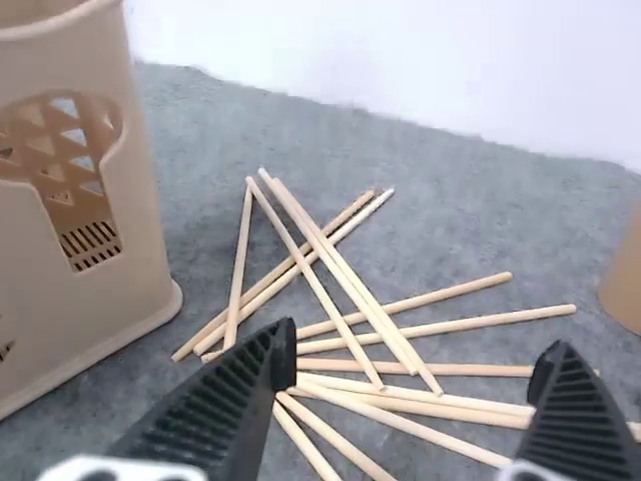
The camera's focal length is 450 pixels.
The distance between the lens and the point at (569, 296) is 30 cm.
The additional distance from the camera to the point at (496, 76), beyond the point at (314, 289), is 18 cm.
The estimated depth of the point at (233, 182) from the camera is 37 cm.
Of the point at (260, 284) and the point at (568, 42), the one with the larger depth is the point at (568, 42).
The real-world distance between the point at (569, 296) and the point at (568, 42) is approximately 25 cm.
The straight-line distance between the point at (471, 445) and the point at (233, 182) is 25 cm.
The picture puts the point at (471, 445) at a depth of 21 cm.
